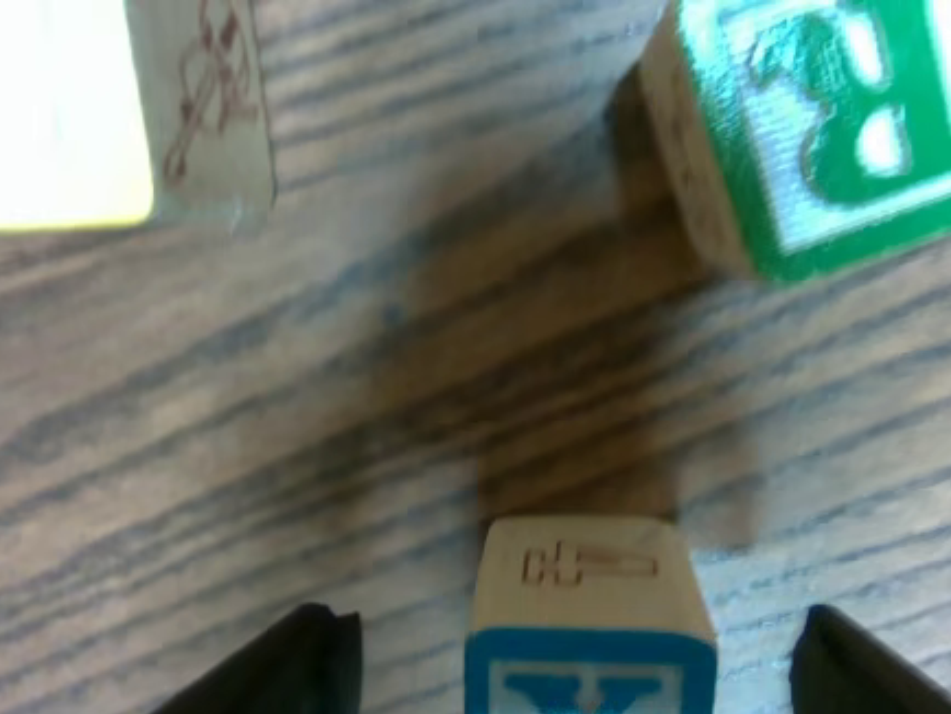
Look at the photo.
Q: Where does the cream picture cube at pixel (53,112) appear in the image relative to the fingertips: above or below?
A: above
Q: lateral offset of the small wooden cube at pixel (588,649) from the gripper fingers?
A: 0.5 cm to the right
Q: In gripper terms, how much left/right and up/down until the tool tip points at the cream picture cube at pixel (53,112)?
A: 4.6 cm to the left, then 6.7 cm up
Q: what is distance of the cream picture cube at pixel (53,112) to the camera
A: 6.6 cm
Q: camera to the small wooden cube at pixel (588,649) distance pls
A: 8.1 cm
